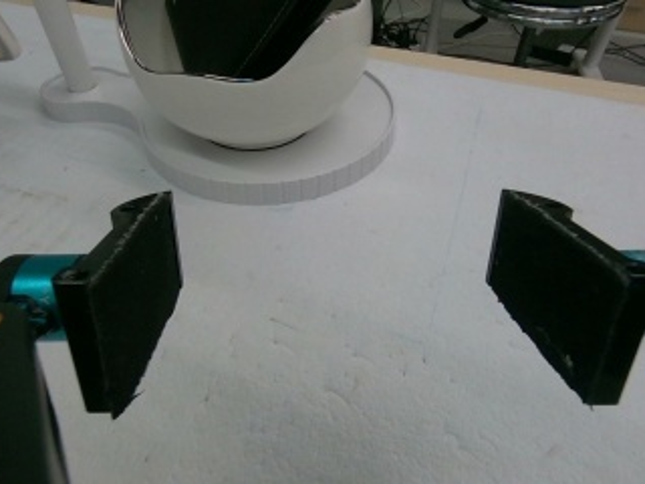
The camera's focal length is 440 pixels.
deeper object, the spot at pixel column 339, row 243 vs the spot at pixel column 138, row 240 ... spot at pixel column 339, row 243
sensor-to-spot at pixel column 113, row 31 distance (millimeters) ... 414
the spot at pixel column 537, row 275 vs the spot at pixel column 396, row 164 nearer ... spot at pixel column 537, row 275
the spot at pixel column 138, row 240 → the spot at pixel column 396, row 164 length (millimeters) ... 206
measured depth of the spot at pixel column 248, row 247 (millimeters) ... 220
camera-to-spot at pixel column 220, row 122 distance (millimeters) ... 216
